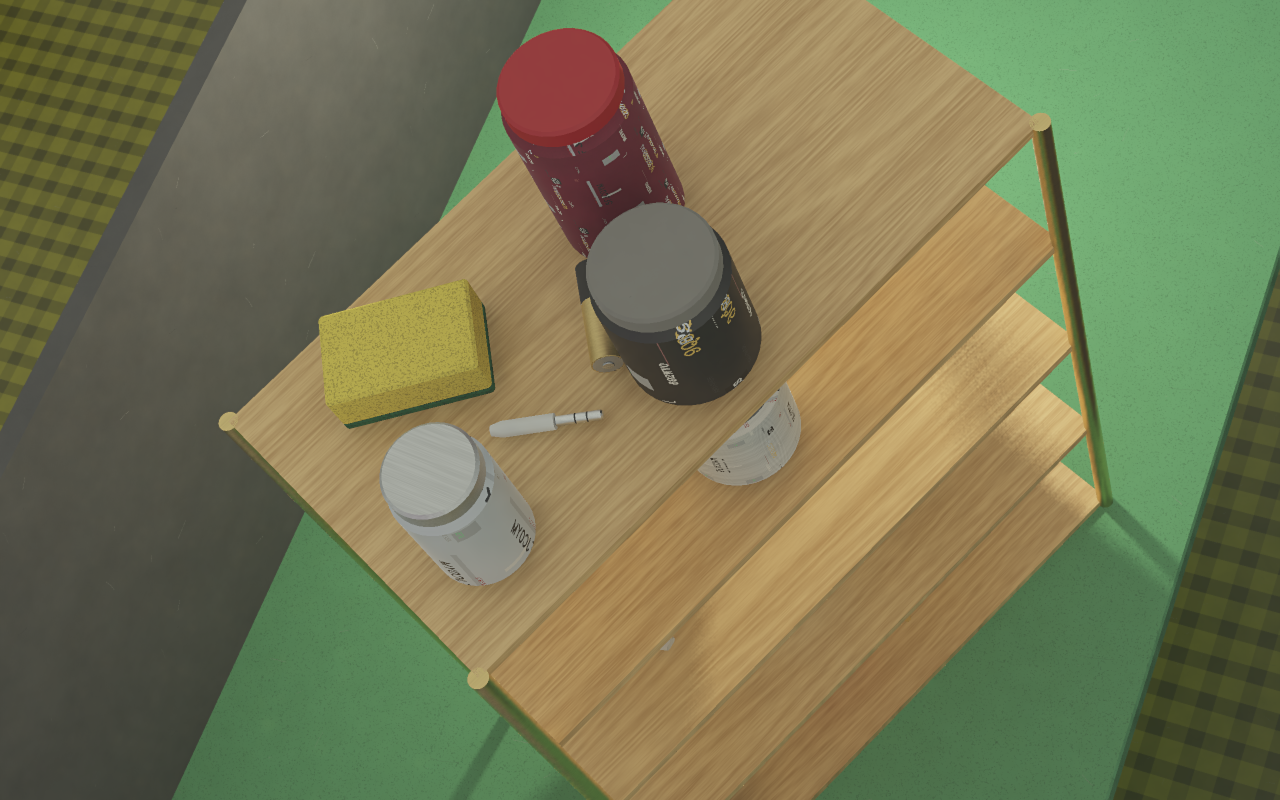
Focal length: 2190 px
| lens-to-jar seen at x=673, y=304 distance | 1.21 m |
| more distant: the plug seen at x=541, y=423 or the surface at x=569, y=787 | the surface at x=569, y=787 |
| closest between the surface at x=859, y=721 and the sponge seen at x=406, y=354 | the sponge seen at x=406, y=354 |
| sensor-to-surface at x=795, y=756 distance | 1.81 m |
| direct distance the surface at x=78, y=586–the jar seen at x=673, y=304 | 0.74 m |
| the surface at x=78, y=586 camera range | 1.74 m |
